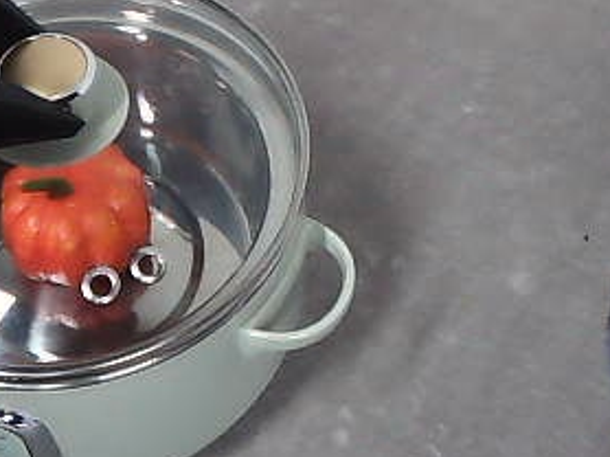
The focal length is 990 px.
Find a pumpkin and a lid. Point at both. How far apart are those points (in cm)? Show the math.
Pumpkin: at (77, 216), depth: about 50.8 cm
Lid: at (213, 135), depth: about 56.8 cm
Offset across the image: about 7.8 cm
Depth offset = 56.8 - 50.8 = 6.0 cm
Distance = sqrt(offset across the image^2 + depth offset^2) = sqrt(7.8^2 + 6.0^2) = 9.8 cm
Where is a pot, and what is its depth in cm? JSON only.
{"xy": [42, 392], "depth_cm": 41.4}
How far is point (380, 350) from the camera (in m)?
0.578
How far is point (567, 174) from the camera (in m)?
0.666
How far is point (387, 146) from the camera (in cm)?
67.5
